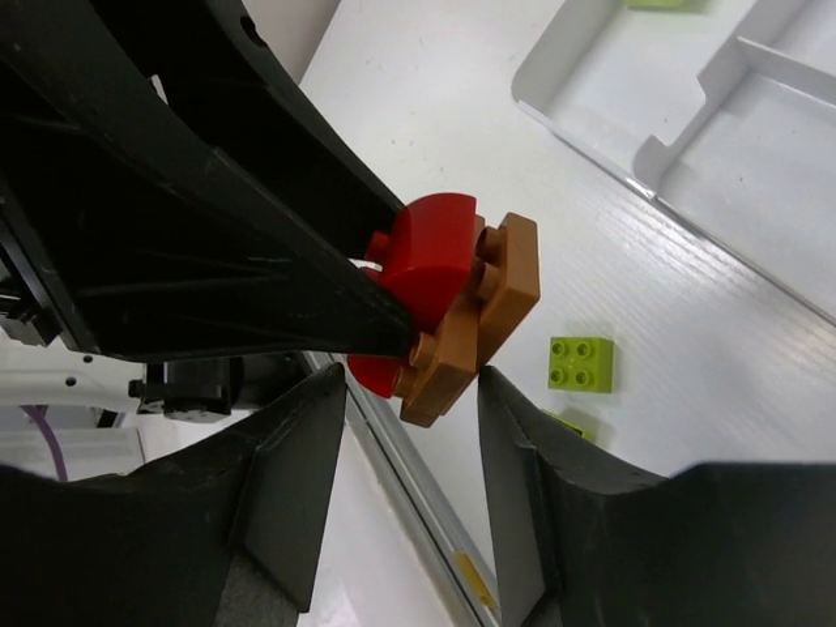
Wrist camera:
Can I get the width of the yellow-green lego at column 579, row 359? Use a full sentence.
To fit around the yellow-green lego at column 579, row 359, the fingers should spread 1.4 inches.
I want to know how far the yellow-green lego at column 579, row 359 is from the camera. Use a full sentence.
The yellow-green lego at column 579, row 359 lies at roughly 11.6 inches from the camera.
